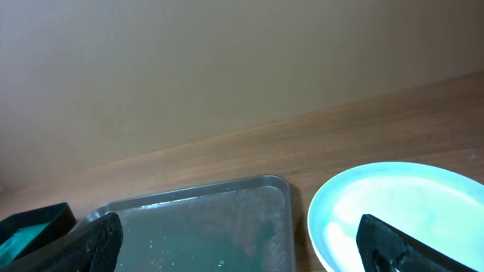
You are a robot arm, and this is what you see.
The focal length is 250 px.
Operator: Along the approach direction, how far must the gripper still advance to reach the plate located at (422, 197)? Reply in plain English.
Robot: The along-axis distance from the fingertips to the plate located at (422, 197) works out to 155mm.
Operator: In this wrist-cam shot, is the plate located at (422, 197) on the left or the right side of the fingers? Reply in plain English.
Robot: Compared with the jaws, the plate located at (422, 197) is off to the right.
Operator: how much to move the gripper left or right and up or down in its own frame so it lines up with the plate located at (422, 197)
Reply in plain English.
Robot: To line the gripper up with the plate located at (422, 197) in its own frame, it should move 209mm right and 111mm down.
